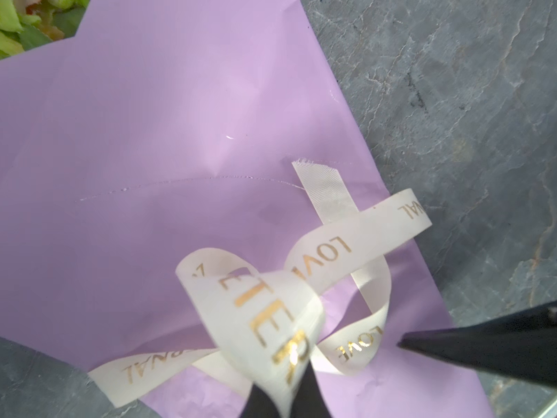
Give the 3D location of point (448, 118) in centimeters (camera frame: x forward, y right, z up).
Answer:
(19.3, 14.1, 7.0)

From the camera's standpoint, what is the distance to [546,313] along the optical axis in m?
0.106

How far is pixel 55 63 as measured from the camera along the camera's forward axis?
0.133m

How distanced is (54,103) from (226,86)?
0.099 meters

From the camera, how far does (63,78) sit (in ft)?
0.442

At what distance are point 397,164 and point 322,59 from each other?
0.096 m

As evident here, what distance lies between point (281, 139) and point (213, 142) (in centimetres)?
4.5

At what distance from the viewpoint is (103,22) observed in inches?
5.15

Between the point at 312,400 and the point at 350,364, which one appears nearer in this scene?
the point at 312,400

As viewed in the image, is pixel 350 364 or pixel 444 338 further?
pixel 350 364

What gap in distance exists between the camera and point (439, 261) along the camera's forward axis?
0.623 feet

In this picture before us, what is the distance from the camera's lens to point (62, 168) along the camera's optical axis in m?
0.143

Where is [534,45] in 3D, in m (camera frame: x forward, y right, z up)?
(0.197, 0.219, 0.131)

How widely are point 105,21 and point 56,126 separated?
63 mm

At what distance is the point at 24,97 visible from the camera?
13.7 cm

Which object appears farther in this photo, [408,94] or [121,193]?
[408,94]

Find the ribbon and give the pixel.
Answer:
(321,253)

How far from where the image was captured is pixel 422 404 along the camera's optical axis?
0.160m
